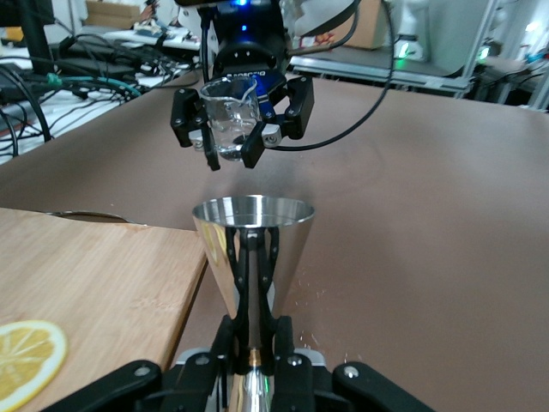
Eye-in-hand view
**How far is the shiny silver metal cone cup near (251, 241) from where the picture was taken?**
11.0 centimeters.

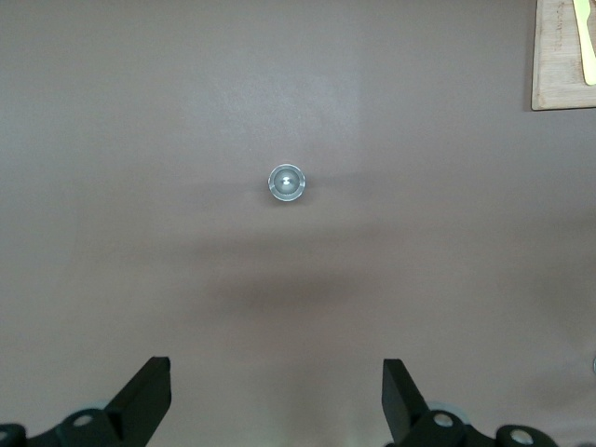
**How far is the spot at (41, 142) from where the picture was taken?**
55.5 centimeters.

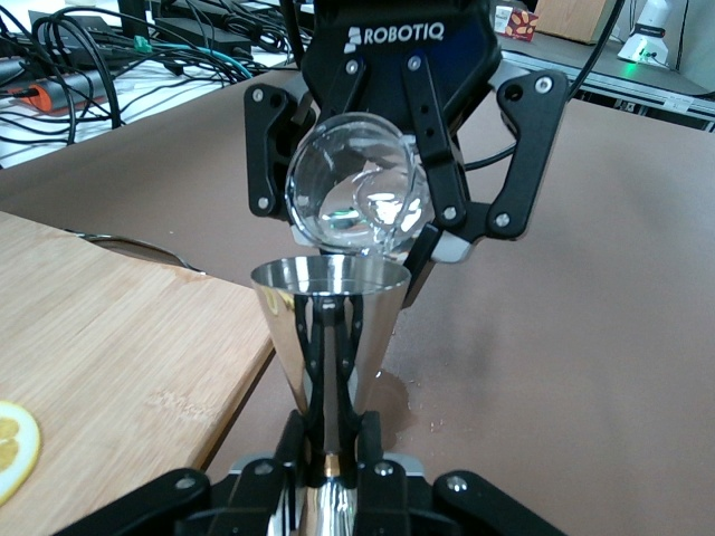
**How far is the steel cup near (330, 317) from where the picture was taken?**
11.2 centimeters.

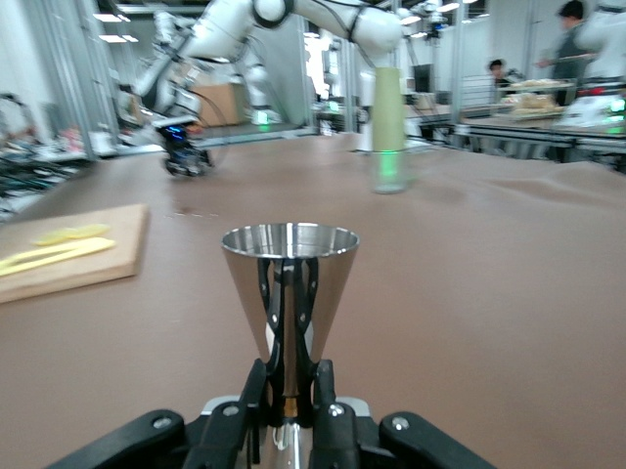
**How far is the jigger near (290, 283) from where the picture was taken?**
11.2 centimeters.

